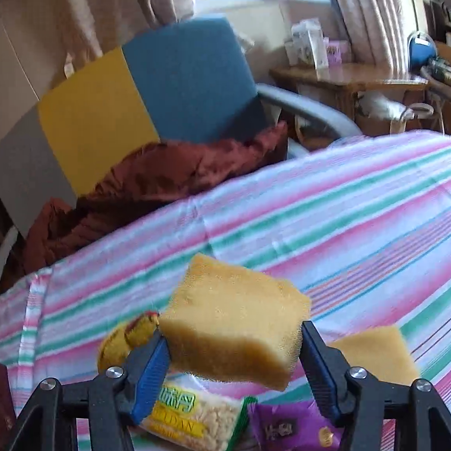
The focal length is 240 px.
- the yellow sponge near column 230, row 323 grip opening: 2.5 in
- farther target (the purple packet near column 285, row 429, the yellow sponge near column 230, row 323): the purple packet
- measured depth of the dark red garment near column 158, row 174: 16.4 in
- Distance (the yellow sponge near column 230, row 323, the purple packet near column 285, row 429): 3.7 in
